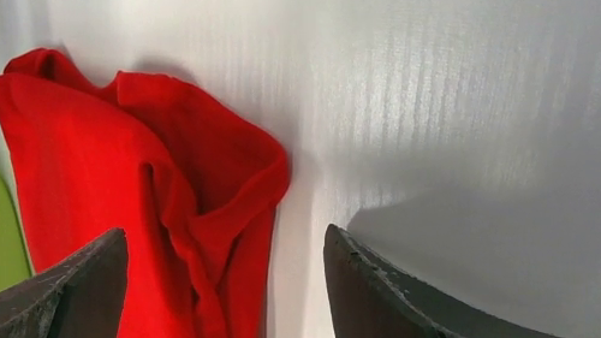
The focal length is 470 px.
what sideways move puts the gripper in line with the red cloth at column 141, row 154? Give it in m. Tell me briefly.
Looks like 0.033 m left.
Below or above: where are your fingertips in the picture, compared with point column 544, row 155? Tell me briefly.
The fingertips appear below point column 544, row 155 in the picture.
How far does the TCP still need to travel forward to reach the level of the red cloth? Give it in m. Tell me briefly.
Roughly 0.040 m.
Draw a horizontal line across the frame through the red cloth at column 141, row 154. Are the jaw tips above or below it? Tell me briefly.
In the frame, the jaw tips are below the red cloth at column 141, row 154.
